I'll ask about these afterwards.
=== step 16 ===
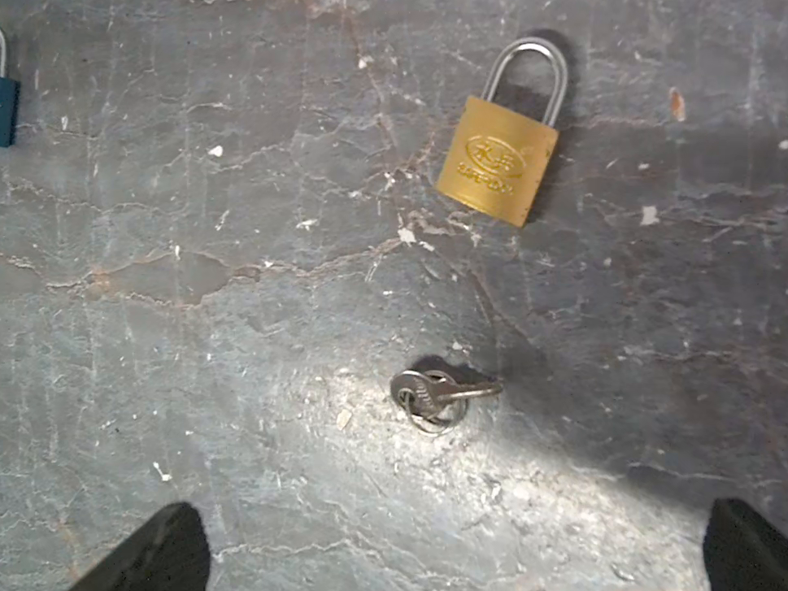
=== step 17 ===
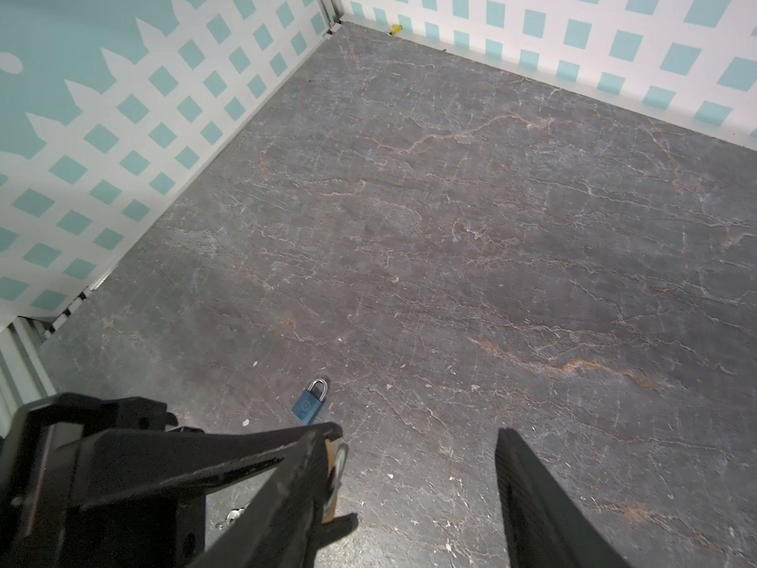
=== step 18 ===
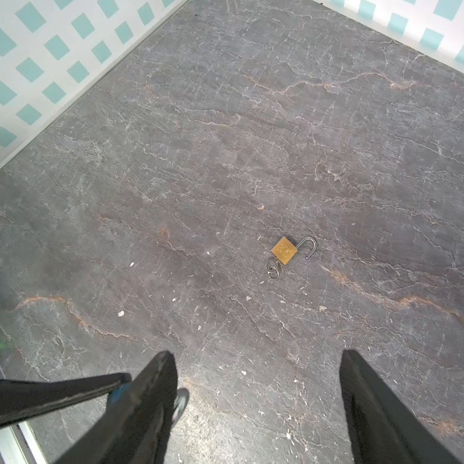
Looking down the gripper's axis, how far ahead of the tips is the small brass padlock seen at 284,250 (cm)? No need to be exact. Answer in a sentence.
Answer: Moving straight along its axis, the tool tip reaches the level of the small brass padlock seen at 284,250 after 21 cm.
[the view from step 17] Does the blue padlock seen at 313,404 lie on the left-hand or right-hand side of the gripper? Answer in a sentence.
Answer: To bring the tool in line with the blue padlock seen at 313,404, nudge it left.
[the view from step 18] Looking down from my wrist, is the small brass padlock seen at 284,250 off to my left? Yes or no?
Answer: No
